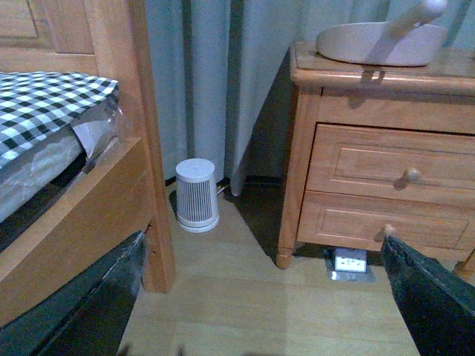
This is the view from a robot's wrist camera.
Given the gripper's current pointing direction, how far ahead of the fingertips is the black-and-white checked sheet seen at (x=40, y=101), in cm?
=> 23.8 cm
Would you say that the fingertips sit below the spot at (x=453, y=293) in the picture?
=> no
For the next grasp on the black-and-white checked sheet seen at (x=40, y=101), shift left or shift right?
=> left
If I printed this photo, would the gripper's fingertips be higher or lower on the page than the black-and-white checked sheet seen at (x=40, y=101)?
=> lower
